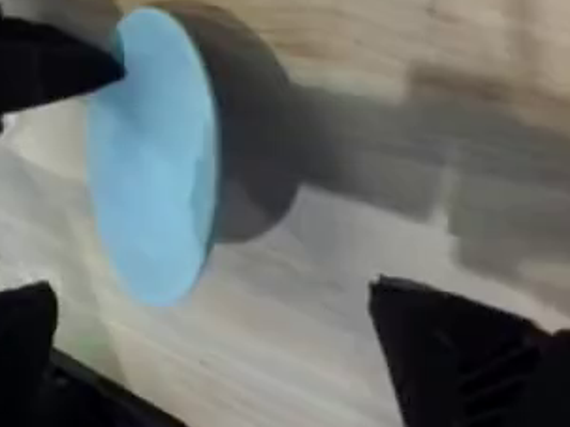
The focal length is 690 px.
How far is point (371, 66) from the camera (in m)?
0.224
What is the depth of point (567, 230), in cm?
21.0
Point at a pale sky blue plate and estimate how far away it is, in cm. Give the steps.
Location: (151, 113)
Opposite edges: (152, 8), (152, 303)
Apparent span = 303 - 8 = 295 px
True span ~ 11.3 cm
Depth = focal length * true span / apparent span = 690 * 11.3 / 295 = 26.4 cm
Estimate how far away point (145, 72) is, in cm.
27.0
